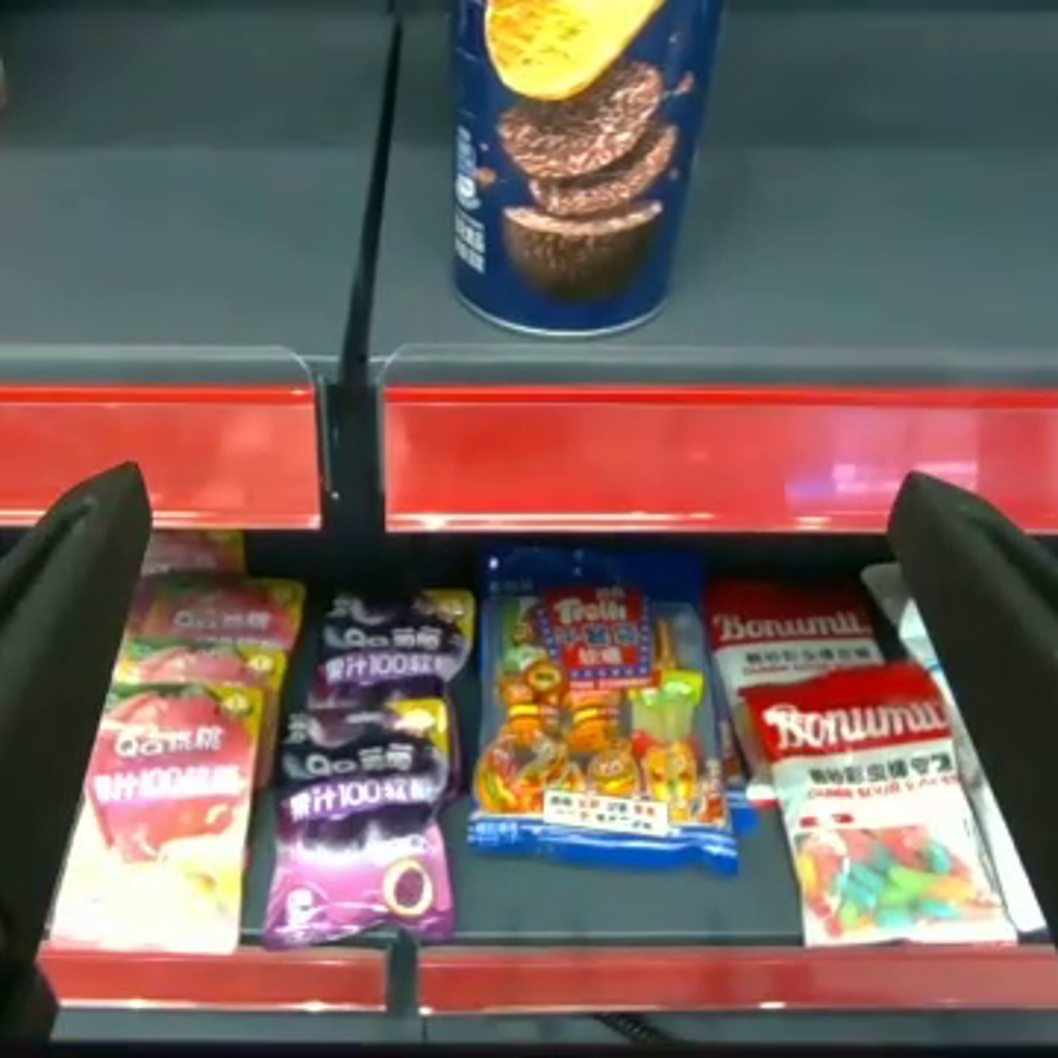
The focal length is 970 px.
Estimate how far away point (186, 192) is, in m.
0.332
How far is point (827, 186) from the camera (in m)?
0.332
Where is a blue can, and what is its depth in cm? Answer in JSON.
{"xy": [583, 72], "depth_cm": 22.1}
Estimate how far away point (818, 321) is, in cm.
27.1
